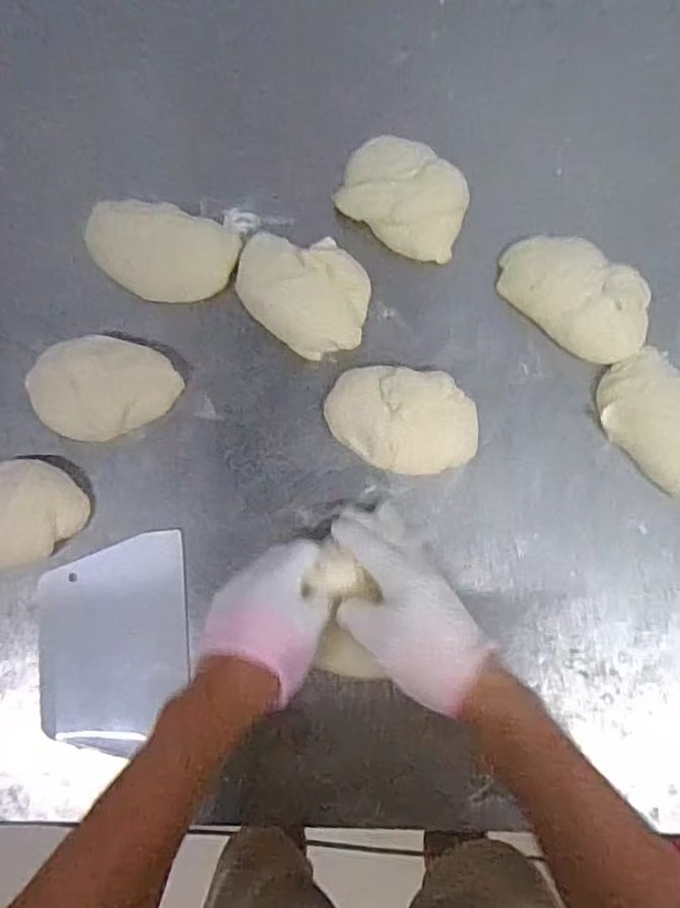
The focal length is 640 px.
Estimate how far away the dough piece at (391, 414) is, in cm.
53.7
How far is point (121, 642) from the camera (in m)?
0.535
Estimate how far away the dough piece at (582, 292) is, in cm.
54.9
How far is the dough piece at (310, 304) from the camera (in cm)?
55.4
